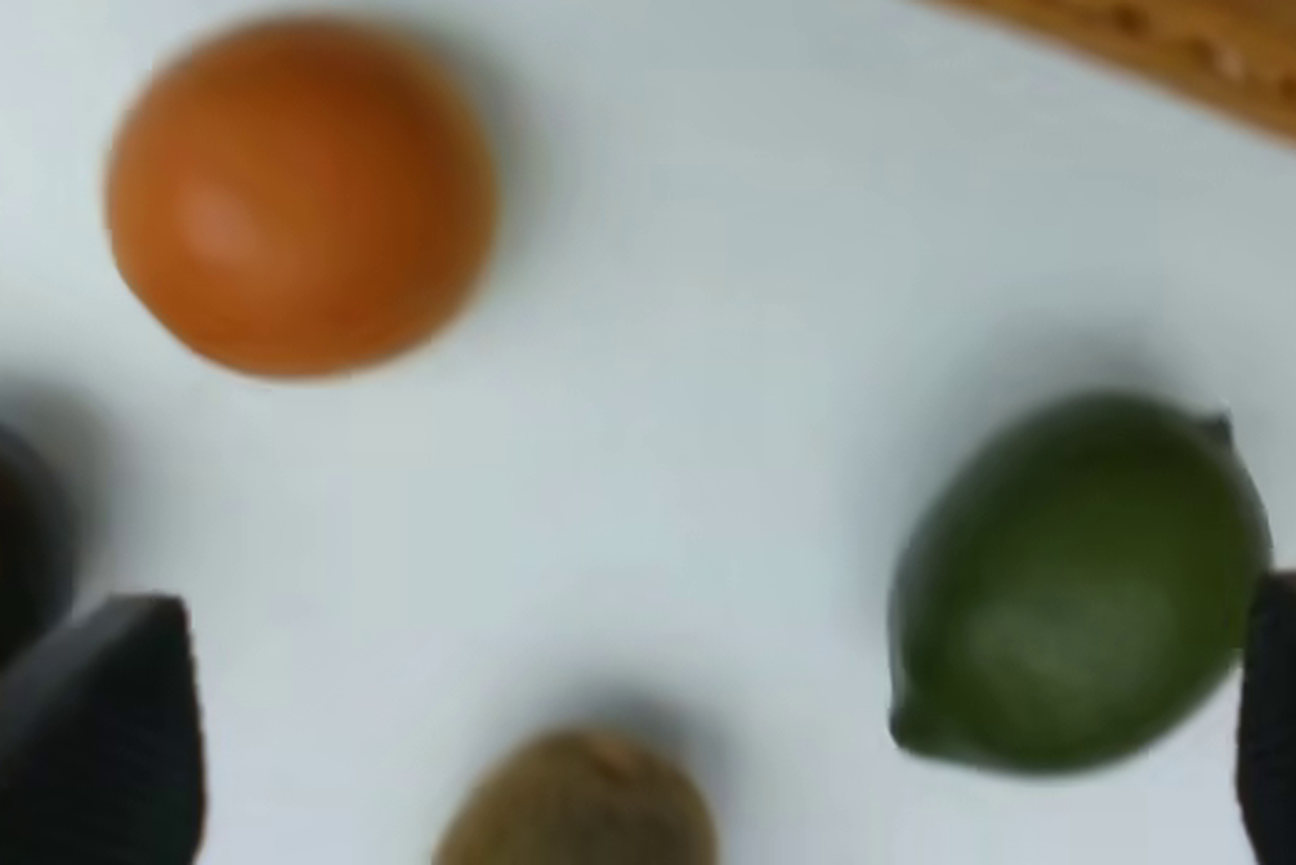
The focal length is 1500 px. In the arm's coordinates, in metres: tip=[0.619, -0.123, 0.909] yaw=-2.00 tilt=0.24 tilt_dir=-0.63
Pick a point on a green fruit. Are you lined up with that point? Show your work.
Green fruit: at (1077, 582)
Where the gripper would land: (648, 296)
Error right in the image ≈ 0.067 m
Error up in the image ≈ -0.038 m
Image right, in the arm's axes = (cos(yaw), sin(yaw)) = (cos(-2.00), sin(-2.00)) = (-0.416, -0.909)
Image up, in the arm's axes = (-sin(yaw), cos(yaw)) = (0.909, -0.416)
Move = error right × image right + error up × image up = 0.067 × (-0.416, -0.909) + (-0.038) × (0.909, -0.416) = (-0.062, -0.045) m
New position = tip + move = (0.619, -0.123) + (-0.062, -0.045) = (0.557, -0.168) m
Distance to move = √((-0.062)² + (-0.045)²) = 0.077 m
Lined up (within 0.02 m)? 0.077 ≥ 0.02, so no
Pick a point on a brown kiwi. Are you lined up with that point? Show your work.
Brown kiwi: at (584, 798)
Where the gripper would land: (648, 296)
Error right in the image ≈ -0.014 m
Error up in the image ≈ -0.083 m
Image right, in the arm's axes = (cos(yaw), sin(yaw)) = (cos(-2.00), sin(-2.00)) = (-0.416, -0.909)
Image up, in the arm's axes = (-sin(yaw), cos(yaw)) = (0.909, -0.416)
Move = error right × image right + error up × image up = -0.014 × (-0.416, -0.909) + (-0.083) × (0.909, -0.416) = (-0.070, 0.047) m
New position = tip + move = (0.619, -0.123) + (-0.070, 0.047) = (0.549, -0.076) m
Distance to move = √((-0.070)² + 0.047²) = 0.084 m
Lined up (within 0.02 m)? 0.084 ≥ 0.02, so no
